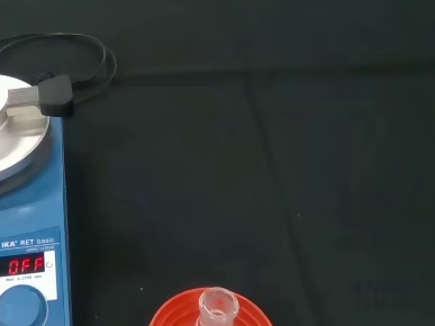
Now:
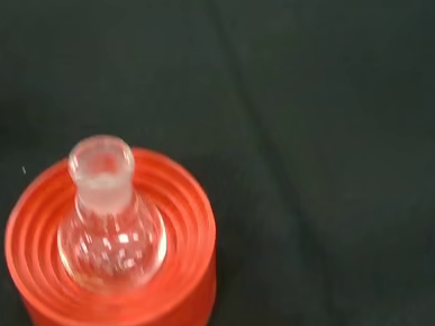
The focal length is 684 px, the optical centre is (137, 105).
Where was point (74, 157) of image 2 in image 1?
[201, 297]
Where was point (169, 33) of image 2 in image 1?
[245, 197]
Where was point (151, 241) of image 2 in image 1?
out of view
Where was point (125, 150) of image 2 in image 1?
[234, 299]
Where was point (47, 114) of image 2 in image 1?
[158, 248]
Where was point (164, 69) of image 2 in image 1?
[241, 225]
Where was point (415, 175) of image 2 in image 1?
out of view
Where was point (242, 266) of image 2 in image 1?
out of view
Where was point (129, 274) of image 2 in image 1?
out of view
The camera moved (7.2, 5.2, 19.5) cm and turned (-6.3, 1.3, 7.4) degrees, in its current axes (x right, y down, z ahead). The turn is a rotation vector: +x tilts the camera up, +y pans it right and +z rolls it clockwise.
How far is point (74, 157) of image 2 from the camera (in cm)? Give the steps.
In image 1: (201, 297)
Lens distortion: small
Corrected for the turn = (201, 297) rotated by (6.3, -1.3, -7.4) degrees = (203, 209)
Shift in x = 203 - 74 = 129 px
Pixels from centre = 203 - 137 = 66 px
Depth = (focal length * move right - pixels from centre * move ahead) / shift = (684 * 7.2 - 66 * 19.5) / 129 = (4924.8 - 1287) / 129 = 3637.8 / 129 = 28.2 cm
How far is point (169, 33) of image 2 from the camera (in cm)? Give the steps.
In image 1: (245, 197)
Lens distortion: small
Corrected for the turn = (245, 197) rotated by (6.3, -1.3, -7.4) degrees = (234, 108)
Shift in y = 108 - 33 = 75 px
Pixels from centre = 108 - 105 = 3 px
Depth = (focal length * move down - pixels from centre * move ahead) / shift = (684 * 5.2 - 3 * 19.5) / 75 = (3556.8 - 58.5) / 75 = 3498.3 / 75 = 46.6 cm
